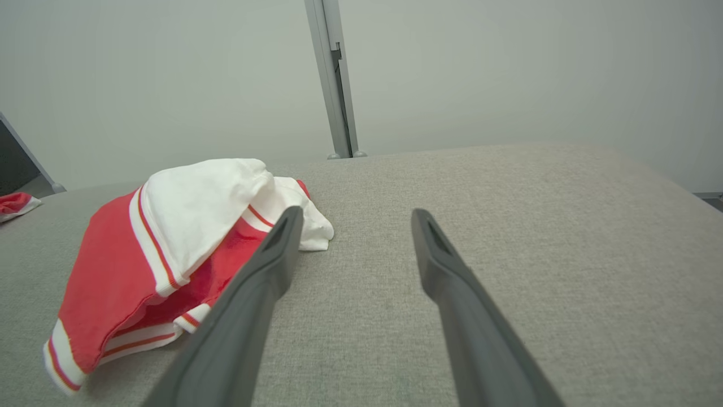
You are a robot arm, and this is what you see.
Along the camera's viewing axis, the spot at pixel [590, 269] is 8.1 in out.
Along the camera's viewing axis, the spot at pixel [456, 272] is 3.1 in out.
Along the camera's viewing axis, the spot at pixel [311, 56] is 24.0 in out.
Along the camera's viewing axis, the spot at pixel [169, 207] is 7.9 in out.
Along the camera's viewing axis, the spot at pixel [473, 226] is 10.1 in out.
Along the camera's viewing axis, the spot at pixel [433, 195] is 12.0 in out.
